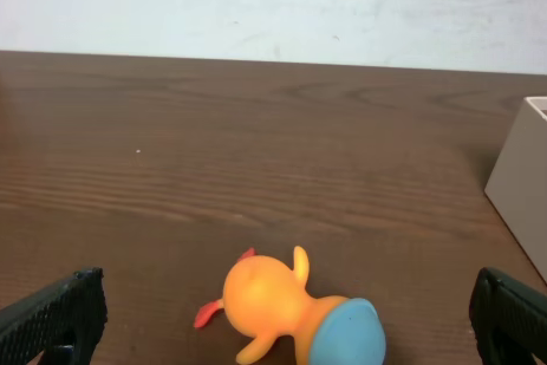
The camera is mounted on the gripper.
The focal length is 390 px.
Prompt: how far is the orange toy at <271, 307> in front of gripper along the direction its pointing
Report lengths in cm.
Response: Still 8.8 centimetres.

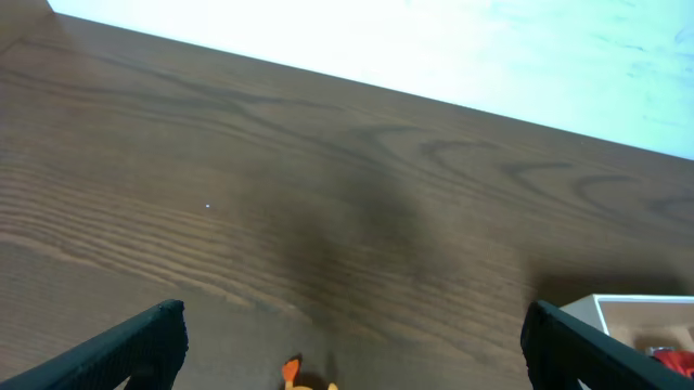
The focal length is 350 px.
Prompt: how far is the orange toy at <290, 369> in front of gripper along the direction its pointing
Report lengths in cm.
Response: Still 14.2 centimetres.

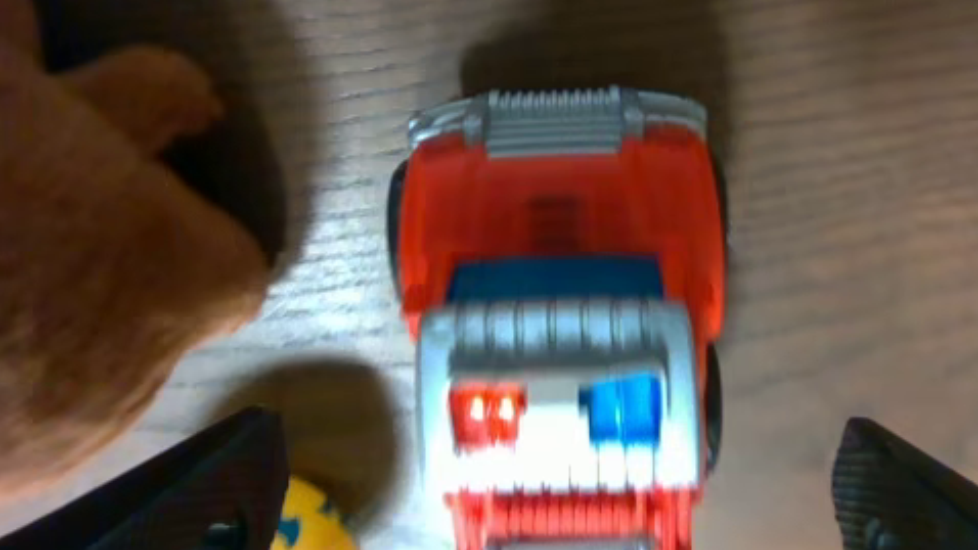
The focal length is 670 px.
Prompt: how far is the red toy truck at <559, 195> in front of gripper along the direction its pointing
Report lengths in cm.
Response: Still 2.5 centimetres.

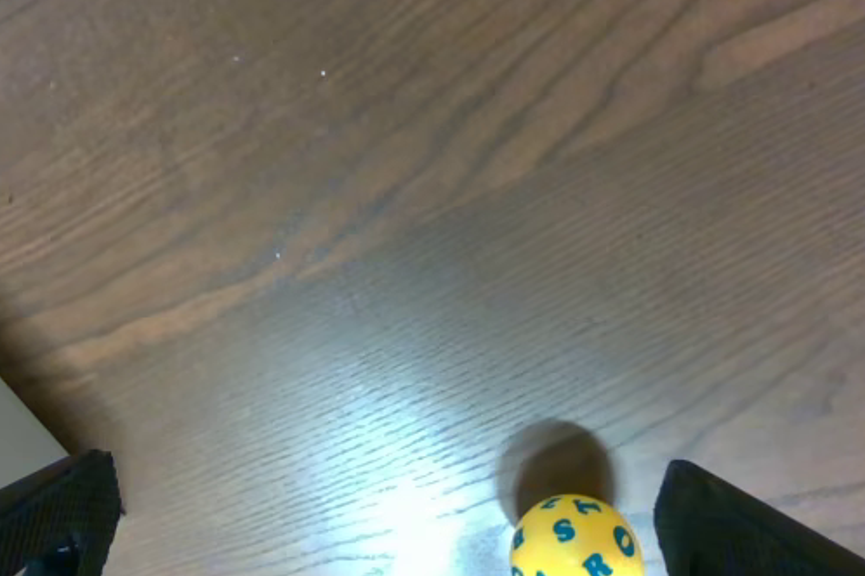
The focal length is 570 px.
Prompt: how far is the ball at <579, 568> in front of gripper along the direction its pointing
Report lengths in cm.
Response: Still 11.7 centimetres.

